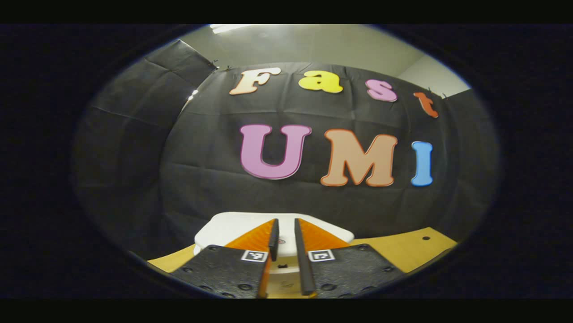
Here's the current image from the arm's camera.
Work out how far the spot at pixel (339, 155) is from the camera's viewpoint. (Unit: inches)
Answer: Looks like 21.5 inches.
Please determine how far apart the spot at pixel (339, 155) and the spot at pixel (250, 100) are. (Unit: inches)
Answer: ~20.3 inches
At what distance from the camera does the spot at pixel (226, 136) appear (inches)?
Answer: I'd estimate 23.9 inches.
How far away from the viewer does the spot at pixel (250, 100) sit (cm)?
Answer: 63.1 centimetres or so.
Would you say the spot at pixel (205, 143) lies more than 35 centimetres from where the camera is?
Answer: yes
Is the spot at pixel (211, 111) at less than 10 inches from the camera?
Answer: no
